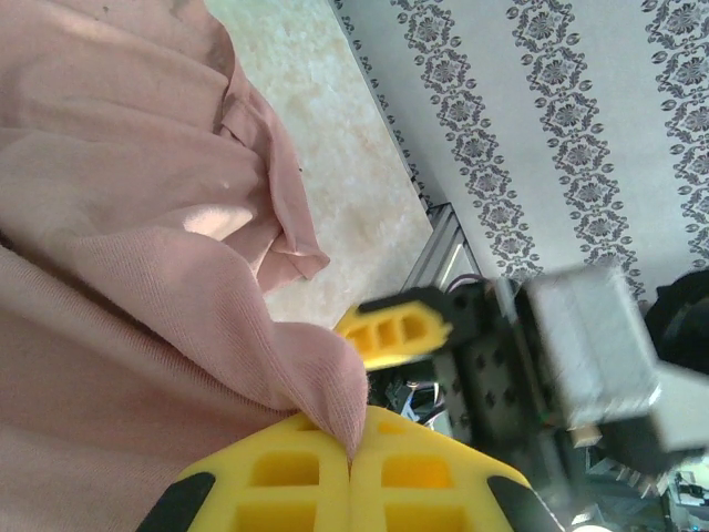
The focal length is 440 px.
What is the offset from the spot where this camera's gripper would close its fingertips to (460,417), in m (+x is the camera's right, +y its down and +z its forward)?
(0.053, 0.036, 0.113)

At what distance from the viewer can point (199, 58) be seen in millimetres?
343

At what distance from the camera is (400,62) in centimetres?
63.3

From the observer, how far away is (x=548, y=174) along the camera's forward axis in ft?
2.08

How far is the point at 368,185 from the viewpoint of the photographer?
535 mm

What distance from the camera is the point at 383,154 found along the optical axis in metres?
0.58

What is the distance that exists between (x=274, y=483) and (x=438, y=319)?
119 mm

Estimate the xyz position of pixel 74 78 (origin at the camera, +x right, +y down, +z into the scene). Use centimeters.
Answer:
(-16.4, -11.5, 25.9)

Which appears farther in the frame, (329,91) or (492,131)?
(492,131)

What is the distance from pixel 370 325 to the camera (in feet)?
0.60

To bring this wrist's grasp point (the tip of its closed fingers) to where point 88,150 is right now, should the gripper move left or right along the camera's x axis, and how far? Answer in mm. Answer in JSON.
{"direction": "left", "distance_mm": 152}

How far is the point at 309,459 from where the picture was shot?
0.235ft

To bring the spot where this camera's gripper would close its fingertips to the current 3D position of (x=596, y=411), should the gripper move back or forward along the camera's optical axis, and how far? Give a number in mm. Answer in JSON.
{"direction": "forward", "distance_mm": 20}

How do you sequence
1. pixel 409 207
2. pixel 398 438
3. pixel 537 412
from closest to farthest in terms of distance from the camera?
pixel 398 438, pixel 537 412, pixel 409 207

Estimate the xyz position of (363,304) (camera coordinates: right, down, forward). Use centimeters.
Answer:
(0.7, 1.5, 19.1)

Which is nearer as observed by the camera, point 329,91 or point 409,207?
point 329,91

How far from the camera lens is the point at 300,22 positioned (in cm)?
48.2

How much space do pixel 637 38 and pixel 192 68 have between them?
0.51 m

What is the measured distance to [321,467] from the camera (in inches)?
2.65

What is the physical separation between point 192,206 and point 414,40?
1.522 ft

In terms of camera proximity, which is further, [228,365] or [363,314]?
[363,314]

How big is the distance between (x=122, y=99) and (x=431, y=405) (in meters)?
0.47

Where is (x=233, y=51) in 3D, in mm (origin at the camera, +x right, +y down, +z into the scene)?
(-92, -176, 350)

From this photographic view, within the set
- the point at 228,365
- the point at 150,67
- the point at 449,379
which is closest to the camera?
the point at 228,365

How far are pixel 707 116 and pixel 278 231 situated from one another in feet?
1.75

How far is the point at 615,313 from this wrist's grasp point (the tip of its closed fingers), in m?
0.08

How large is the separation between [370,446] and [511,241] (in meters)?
0.70
